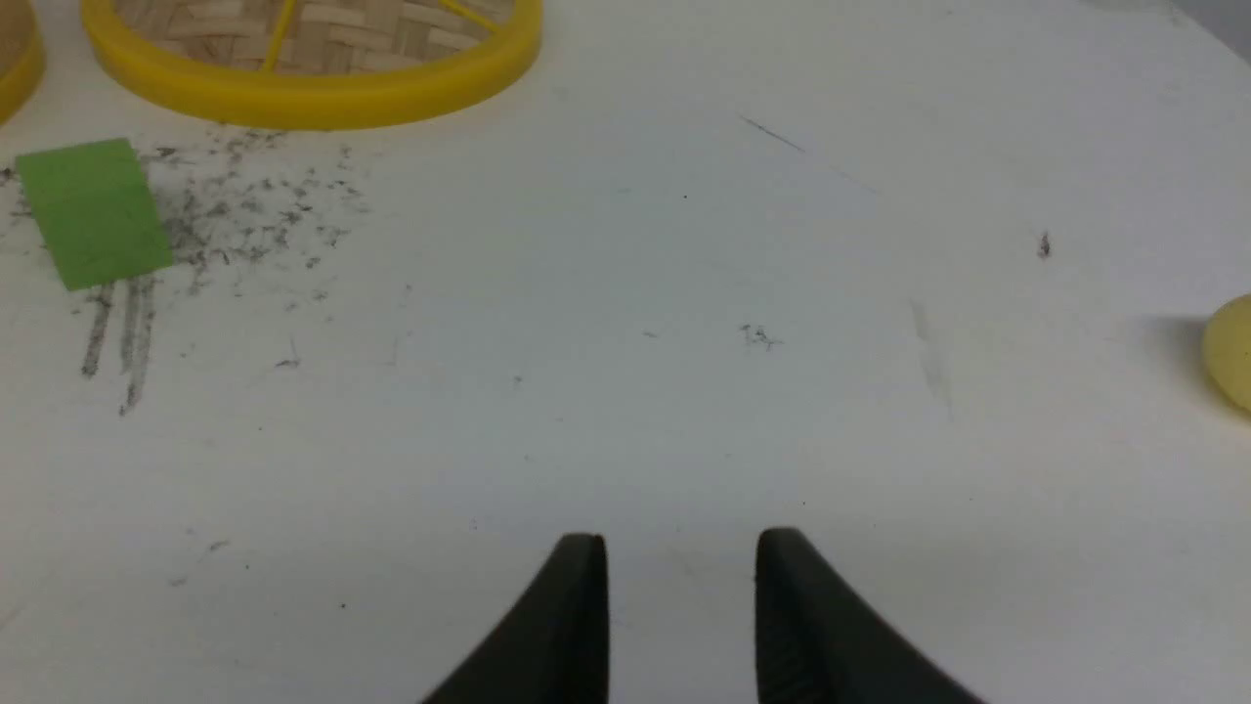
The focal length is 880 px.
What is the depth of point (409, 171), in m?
0.334
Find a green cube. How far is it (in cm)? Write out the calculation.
Pixel: (93, 209)
Endpoints: (72, 146), (117, 280)
Size in pixels = √((117 − 72)² + (280 − 146)²) = 141 px
Physical size ≈ 4.1 cm
Distance = focal length × physical size / size in pixels = 880 × 4.1 / 141 = 25.6 cm
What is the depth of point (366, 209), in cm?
31.6
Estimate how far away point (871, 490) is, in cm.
25.4
